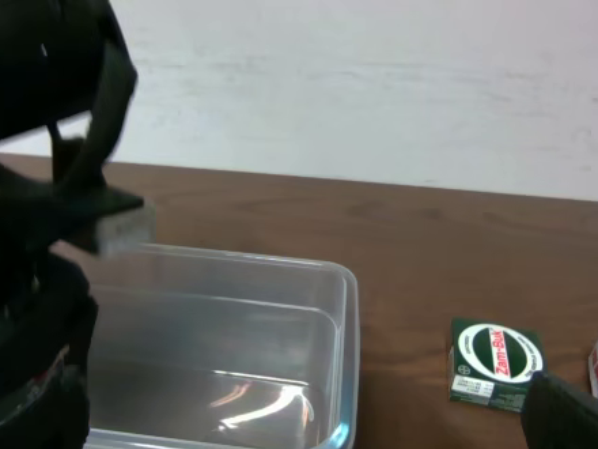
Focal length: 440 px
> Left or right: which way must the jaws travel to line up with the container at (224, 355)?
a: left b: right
a
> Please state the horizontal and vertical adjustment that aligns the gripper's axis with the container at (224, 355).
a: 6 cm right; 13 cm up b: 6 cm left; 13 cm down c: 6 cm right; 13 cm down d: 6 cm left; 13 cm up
b
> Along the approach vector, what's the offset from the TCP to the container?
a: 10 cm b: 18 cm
b
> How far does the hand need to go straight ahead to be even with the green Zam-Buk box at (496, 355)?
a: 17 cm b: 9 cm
a
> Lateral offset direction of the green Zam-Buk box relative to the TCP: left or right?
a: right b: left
a
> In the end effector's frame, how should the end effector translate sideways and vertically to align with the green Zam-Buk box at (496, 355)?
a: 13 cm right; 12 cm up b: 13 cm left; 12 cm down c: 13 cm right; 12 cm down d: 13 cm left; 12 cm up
c
